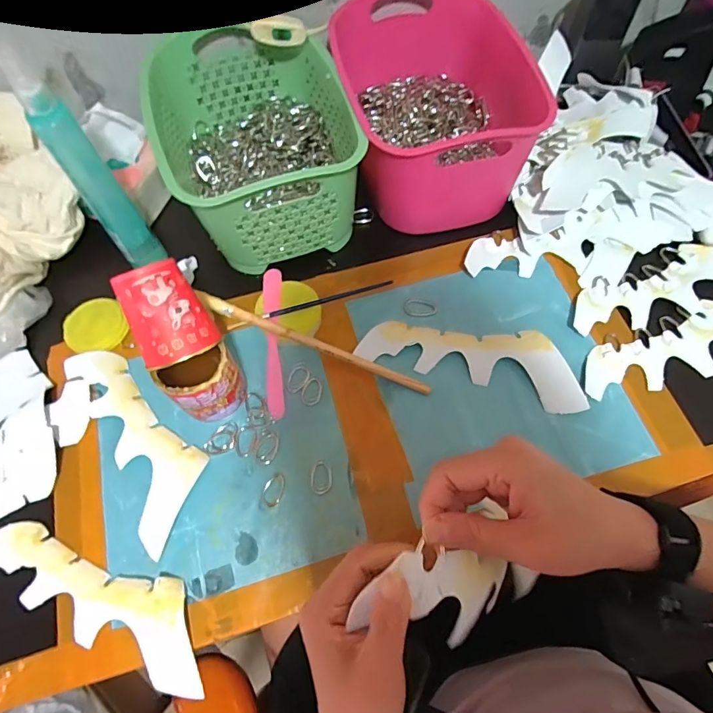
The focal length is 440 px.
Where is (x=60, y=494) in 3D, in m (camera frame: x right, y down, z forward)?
(-0.270, 0.128, 0.409)

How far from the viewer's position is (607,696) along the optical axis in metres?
0.275

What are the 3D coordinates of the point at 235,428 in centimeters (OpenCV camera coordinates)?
(-11.6, 7.1, 42.8)

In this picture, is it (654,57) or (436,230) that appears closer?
(436,230)

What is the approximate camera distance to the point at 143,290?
0.349 m

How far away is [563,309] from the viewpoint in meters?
0.474

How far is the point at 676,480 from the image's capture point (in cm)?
38.1

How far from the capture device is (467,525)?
0.236 meters

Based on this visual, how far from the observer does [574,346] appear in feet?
1.470

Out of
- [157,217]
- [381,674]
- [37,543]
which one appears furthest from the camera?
[157,217]

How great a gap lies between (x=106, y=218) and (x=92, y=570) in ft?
1.067

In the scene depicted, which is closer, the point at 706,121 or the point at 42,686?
the point at 42,686

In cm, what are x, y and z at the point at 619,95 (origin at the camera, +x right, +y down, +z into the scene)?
(32.5, -32.0, 55.7)

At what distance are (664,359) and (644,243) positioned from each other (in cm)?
14.9

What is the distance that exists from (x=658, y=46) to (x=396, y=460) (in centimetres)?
74.6

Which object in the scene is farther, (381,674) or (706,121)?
(706,121)

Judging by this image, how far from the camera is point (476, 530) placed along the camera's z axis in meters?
0.234

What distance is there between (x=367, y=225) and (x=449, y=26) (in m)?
0.255

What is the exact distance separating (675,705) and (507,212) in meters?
0.506

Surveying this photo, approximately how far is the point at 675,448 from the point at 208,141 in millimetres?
611

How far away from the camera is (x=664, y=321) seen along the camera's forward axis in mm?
463

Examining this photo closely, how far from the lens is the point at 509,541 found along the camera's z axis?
227 mm

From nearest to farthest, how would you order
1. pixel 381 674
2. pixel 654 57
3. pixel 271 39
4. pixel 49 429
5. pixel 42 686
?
1. pixel 381 674
2. pixel 42 686
3. pixel 49 429
4. pixel 271 39
5. pixel 654 57
